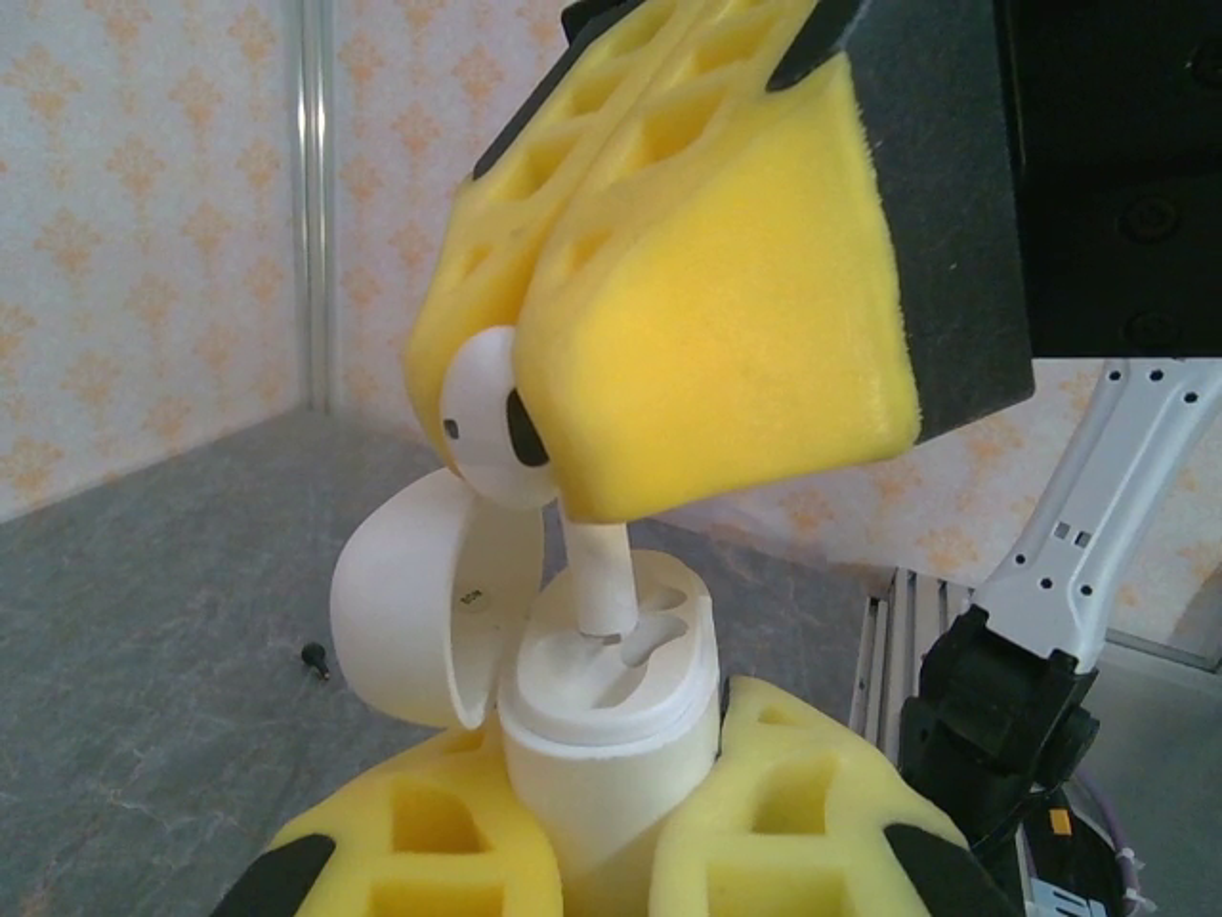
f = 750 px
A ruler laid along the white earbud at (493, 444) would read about 15 millimeters.
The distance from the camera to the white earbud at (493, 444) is 62 millimeters.
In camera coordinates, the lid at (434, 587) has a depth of 64 millimeters.
